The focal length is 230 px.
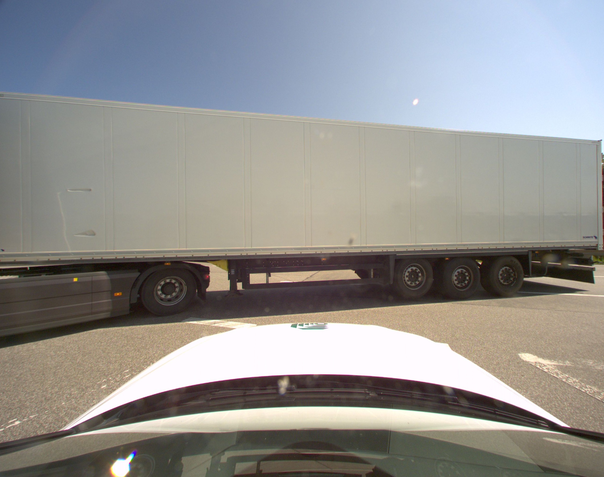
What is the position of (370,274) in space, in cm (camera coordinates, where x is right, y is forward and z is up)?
(207, 726, -120)

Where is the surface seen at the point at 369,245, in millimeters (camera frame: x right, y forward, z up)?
(1396, 5004, -180)

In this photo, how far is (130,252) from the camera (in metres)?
4.24

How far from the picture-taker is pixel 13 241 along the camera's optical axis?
13.0ft

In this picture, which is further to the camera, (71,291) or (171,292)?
(171,292)

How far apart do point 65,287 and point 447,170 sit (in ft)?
26.0

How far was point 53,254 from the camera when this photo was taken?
4.07 m

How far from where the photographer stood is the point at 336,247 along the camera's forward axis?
489 centimetres

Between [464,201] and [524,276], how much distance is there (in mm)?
3265

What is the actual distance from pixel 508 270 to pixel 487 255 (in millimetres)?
554

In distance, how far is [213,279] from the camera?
4977mm

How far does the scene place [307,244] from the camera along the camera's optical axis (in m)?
5.11

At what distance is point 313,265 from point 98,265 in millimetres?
5750

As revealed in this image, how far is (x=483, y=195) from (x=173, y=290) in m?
7.49

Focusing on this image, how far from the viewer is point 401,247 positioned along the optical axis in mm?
5131

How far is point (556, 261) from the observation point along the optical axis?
703cm

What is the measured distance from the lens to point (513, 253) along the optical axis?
224 inches

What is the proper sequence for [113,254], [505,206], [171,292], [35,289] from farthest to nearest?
1. [505,206]
2. [171,292]
3. [113,254]
4. [35,289]

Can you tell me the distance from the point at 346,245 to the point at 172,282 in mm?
3862

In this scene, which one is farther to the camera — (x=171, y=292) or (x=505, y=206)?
(x=505, y=206)

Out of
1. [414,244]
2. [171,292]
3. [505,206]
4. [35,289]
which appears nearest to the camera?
[35,289]

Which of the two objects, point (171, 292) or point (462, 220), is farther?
point (462, 220)

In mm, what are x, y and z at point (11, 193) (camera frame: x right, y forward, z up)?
(-5165, 3957, 753)
